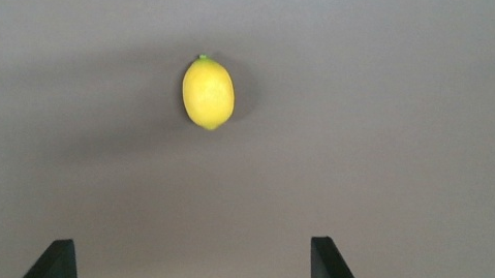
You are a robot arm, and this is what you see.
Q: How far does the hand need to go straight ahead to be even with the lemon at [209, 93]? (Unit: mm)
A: 315 millimeters
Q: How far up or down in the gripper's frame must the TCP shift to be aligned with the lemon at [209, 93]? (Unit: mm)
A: up: 28 millimeters
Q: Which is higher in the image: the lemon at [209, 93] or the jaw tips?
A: the lemon at [209, 93]
